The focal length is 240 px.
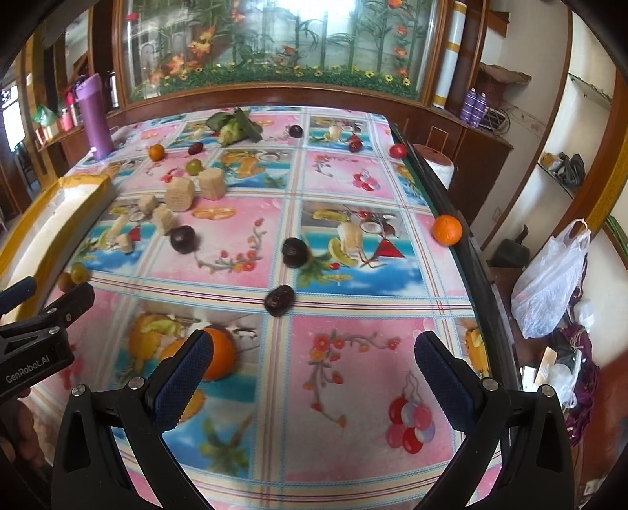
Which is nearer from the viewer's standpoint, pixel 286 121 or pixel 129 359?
pixel 129 359

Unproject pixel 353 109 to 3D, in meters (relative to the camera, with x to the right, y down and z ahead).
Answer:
(0.213, -0.788, 1.053)

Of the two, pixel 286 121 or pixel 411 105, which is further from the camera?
pixel 411 105

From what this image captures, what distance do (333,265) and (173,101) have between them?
1387 mm

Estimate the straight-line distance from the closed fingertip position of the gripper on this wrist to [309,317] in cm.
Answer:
5.5

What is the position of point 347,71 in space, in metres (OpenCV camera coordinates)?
(0.186, -0.998, 0.965)

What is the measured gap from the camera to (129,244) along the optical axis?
0.202 m

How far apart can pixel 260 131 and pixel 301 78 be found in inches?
34.69

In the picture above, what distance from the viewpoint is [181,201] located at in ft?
0.793

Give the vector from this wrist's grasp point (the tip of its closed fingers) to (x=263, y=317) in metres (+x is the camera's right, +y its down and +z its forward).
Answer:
(-0.038, 0.006, 0.052)

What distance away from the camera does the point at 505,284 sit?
0.719 metres

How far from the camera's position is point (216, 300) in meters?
0.186

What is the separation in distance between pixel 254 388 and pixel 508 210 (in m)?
1.274

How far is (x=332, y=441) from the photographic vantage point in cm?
12.3

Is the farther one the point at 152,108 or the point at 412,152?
the point at 152,108

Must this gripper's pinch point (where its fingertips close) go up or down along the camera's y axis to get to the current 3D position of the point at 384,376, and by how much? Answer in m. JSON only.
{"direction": "down", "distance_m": 0.046}

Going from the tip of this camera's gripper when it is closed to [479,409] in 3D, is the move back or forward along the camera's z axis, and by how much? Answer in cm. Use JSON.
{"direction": "back", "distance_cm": 7.8}

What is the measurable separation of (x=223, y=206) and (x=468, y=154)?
1345 mm

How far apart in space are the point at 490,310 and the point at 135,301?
0.339 meters

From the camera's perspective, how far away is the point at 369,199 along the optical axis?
29.4cm

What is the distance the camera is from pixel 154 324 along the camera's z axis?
163 mm

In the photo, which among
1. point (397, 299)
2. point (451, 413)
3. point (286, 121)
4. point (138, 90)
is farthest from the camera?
point (138, 90)

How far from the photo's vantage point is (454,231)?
0.755 ft

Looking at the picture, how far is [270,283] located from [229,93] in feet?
4.049

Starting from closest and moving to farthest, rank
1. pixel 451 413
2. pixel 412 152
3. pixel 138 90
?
pixel 451 413
pixel 412 152
pixel 138 90

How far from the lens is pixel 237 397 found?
13.8 cm

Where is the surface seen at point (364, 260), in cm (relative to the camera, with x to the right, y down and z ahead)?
(5.0, -0.1, 22.7)
